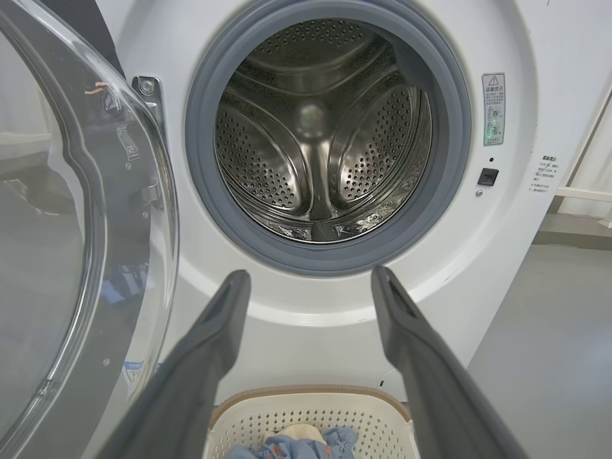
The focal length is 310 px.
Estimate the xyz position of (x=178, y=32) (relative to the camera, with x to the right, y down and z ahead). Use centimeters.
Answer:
(-11.5, -17.7, 28.2)

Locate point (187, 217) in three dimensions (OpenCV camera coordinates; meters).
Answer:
(-0.132, -0.014, 0.362)

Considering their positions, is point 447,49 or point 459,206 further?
point 459,206

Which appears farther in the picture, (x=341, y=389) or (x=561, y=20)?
(x=341, y=389)

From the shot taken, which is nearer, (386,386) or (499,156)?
(499,156)

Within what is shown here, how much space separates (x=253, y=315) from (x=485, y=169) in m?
0.345

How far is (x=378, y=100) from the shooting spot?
22.41 inches

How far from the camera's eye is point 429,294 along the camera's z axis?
0.434m

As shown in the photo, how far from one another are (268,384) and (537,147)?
487 millimetres

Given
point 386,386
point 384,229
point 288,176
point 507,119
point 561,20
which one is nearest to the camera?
point 561,20

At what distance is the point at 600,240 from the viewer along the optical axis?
113.2 cm

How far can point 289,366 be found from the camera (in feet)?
1.598

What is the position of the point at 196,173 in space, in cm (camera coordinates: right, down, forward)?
(-11.5, -5.8, 33.6)

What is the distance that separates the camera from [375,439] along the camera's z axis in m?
0.465

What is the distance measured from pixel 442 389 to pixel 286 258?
347 mm

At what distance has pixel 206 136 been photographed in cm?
32.2

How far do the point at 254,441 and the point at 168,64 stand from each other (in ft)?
1.594

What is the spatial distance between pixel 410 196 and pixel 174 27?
0.324 meters

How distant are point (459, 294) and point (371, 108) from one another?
355 mm

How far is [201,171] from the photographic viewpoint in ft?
1.106

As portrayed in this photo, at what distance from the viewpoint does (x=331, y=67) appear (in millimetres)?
531

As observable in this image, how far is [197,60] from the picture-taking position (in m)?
0.294

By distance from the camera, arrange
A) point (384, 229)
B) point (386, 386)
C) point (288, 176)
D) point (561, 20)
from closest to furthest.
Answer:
point (561, 20), point (384, 229), point (386, 386), point (288, 176)
